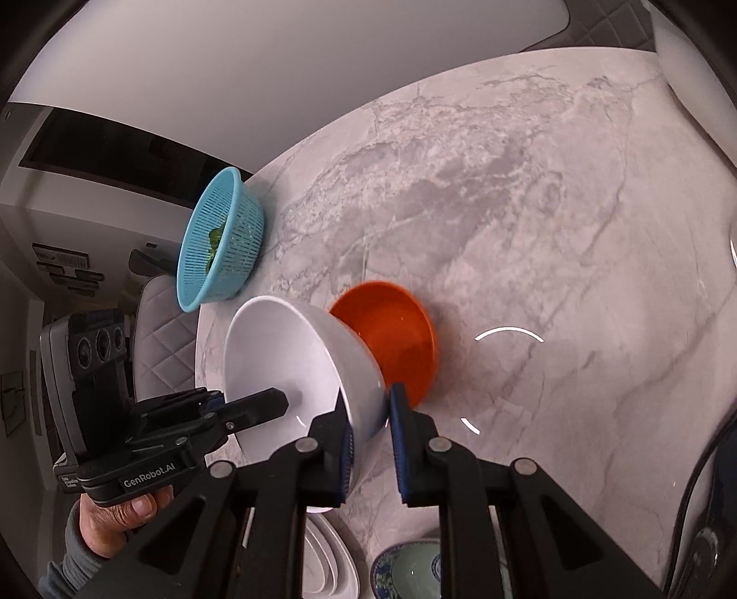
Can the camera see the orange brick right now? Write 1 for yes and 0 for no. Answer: 0
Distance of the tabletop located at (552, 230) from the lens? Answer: The distance from the camera to the tabletop located at (552, 230) comes out to 18.1 cm.
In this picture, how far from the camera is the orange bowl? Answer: Measured from the camera, the orange bowl is 24.6 cm away.
